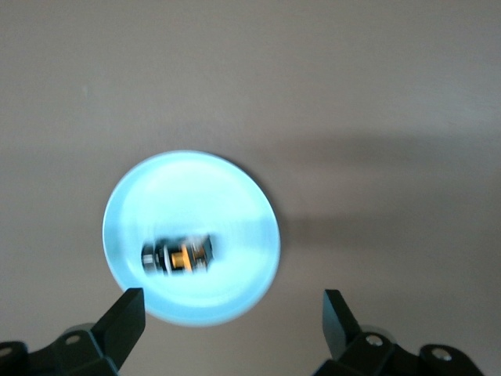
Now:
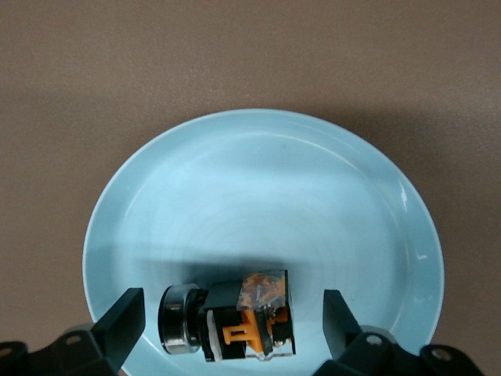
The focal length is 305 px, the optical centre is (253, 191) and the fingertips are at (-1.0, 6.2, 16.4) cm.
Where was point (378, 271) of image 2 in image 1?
[254, 233]
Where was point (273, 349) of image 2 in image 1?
[196, 269]
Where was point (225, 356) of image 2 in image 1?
[173, 273]
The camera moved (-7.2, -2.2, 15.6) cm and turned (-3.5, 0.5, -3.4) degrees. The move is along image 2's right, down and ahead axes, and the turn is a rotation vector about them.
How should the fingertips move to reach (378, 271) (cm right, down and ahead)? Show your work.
Same point in image 1: (254, 233)
Lens distortion: small
With the camera's turn undone = (254, 233) rotated by (3.5, -0.5, 3.4) degrees = (249, 214)
Parallax in x = 249 − 378 = -129 px
Pixels from centre = 249 − 253 = -4 px
Depth = (focal length × move right − pixels from centre × move ahead) / parallax = (305 × (-7.2) − (-4) × 15.6) / (-129) = (-2196 − (-62.4)) / (-129) = -2133.6 / (-129) = 16.5 cm
Right of the camera = (x − centre x) × depth / focal length = (378 − 253) × 16.5 / 305 = 6.8 cm
Down from the camera = (y − centre y) × depth / focal length = (271 − 191) × 16.5 / 305 = 4.3 cm
From the fingertips = (right, down, depth) − fingertips = (6.8, 4.3, 16.5) − (-1.0, 6.2, 16.4) = (7.8, -1.9, 0.1) cm
Would the fingertips close on that exact spot? no
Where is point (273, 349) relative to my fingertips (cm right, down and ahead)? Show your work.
Same point in image 1: (196, 269)
Lens distortion: small
With the camera's turn undone = (196, 269) rotated by (3.5, -0.5, 3.4) degrees = (190, 246)
Parallax in y = 246 − 349 = -103 px
Pixels from centre = 246 − 191 = 55 px
Depth = (focal length × move down − pixels from centre × move ahead) / parallax = (305 × (-2.2) − 55 × 15.6) / (-103) = (-671 − 858) / (-103) = -1529 / (-103) = 14.8 cm
Right of the camera = (x − centre x) × depth / focal length = (273 − 253) × 14.8 / 305 = 1.0 cm
Down from the camera = (y − centre y) × depth / focal length = (349 − 191) × 14.8 / 305 = 7.7 cm
From the fingertips = (right, down, depth) − fingertips = (1.0, 7.7, 14.8) − (-1.0, 6.2, 16.4) = (2.0, 1.5, -1.6) cm
Would the fingertips close on that exact spot? maybe
